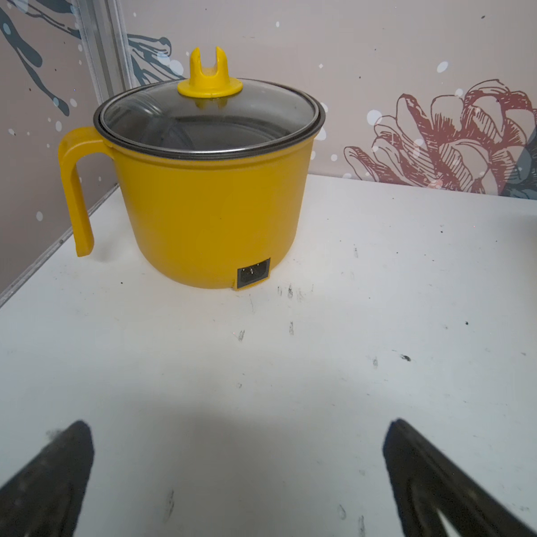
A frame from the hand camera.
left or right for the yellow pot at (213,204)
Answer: Left
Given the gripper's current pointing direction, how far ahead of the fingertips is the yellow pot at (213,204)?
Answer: 0.134 meters
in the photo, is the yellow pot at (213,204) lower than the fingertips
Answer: No
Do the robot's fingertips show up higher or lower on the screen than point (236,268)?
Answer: Lower
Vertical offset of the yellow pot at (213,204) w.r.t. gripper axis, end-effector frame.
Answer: Up 0.030 meters
